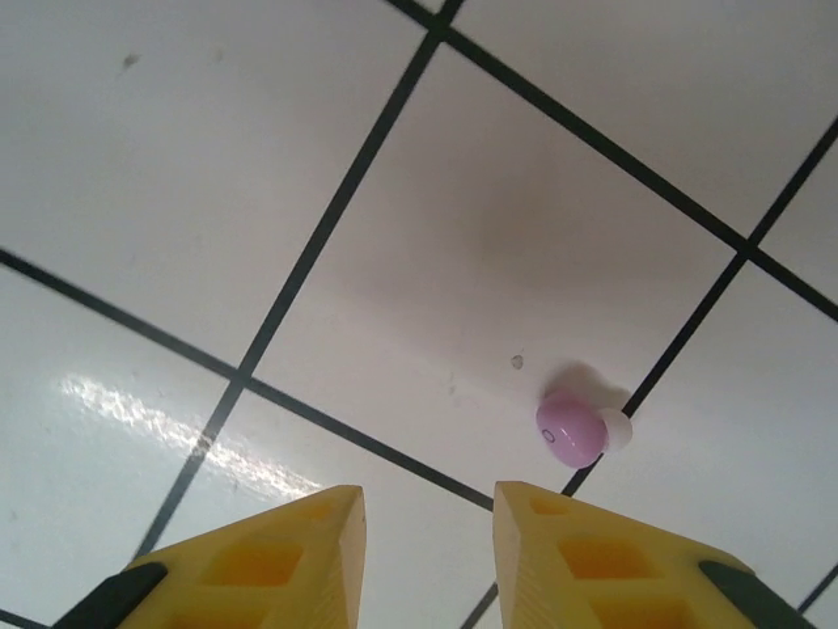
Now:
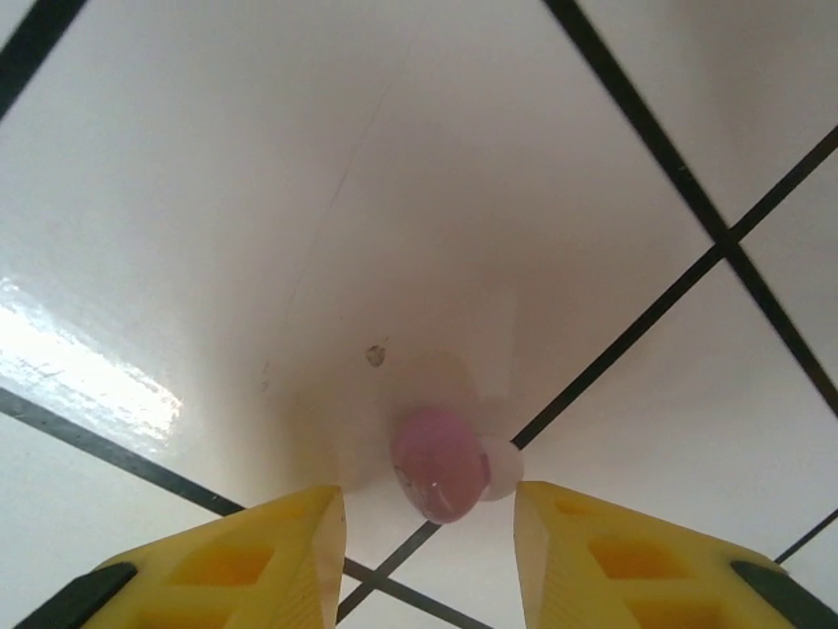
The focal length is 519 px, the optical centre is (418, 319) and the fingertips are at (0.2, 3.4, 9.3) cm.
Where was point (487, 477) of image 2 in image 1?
[606, 436]
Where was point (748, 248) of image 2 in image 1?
[766, 249]
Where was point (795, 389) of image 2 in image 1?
out of view
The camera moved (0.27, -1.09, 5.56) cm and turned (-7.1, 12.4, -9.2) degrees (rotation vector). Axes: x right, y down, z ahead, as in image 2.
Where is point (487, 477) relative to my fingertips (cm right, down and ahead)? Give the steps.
Same point in image 1: (606, 436)
Lens distortion: small
With the camera's turn undone = (606, 436) rotated by (7.1, -12.4, 9.2) degrees = (470, 384)
Parallax in y = 384 - 477 = -93 px
Pixels from centre = 384 - 319 = 65 px
Depth = (focal length · move down - pixels from centre · move ahead) / parallax = (519 · (-1.09) - 65 · 5.56) / (-93) = (-565.71 - 361.4) / (-93) = -927.11 / (-93) = 10.0 cm
Right of the camera = (x - centre x) · depth / focal length = (487 - 418) · 10.0 / 519 = 1.3 cm
Down from the camera = (y - centre y) · depth / focal length = (477 - 319) · 10.0 / 519 = 3.0 cm
Offset = (right, down, depth) - fingertips = (1.3, 3.0, 10.0) - (0.2, 3.4, 9.3) = (1.1, -0.4, 0.7) cm
Between the fingers? maybe
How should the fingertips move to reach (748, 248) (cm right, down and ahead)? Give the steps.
Same point in image 1: (766, 249)
Lens distortion: small
With the camera's turn undone = (766, 249) rotated by (7.1, -12.4, 9.2) degrees = (637, 237)
Parallax in x = 637 - 748 = -111 px
Pixels from centre = 637 - 418 = 219 px
Depth = (focal length · move right - pixels from centre · move ahead) / parallax = (519 · 0.27 - 219 · 5.56) / (-111) = (140.13 - 1217.64) / (-111) = -1077.51 / (-111) = 9.7 cm
Right of the camera = (x - centre x) · depth / focal length = (748 - 418) · 9.7 / 519 = 6.2 cm
Down from the camera = (y - centre y) · depth / focal length = (248 - 319) · 9.7 / 519 = -1.3 cm
Offset = (right, down, depth) - fingertips = (6.2, -1.3, 9.7) - (0.2, 3.4, 9.3) = (6.0, -4.7, 0.4) cm
Between the fingers? no
